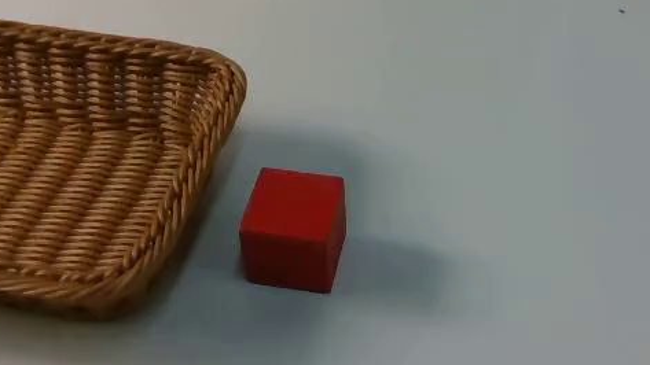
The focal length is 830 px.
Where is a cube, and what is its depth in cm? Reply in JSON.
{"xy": [294, 229], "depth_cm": 45.1}
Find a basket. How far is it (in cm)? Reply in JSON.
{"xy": [198, 170], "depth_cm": 47.7}
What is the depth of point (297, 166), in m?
0.552
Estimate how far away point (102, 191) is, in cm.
51.6
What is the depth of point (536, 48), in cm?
63.9
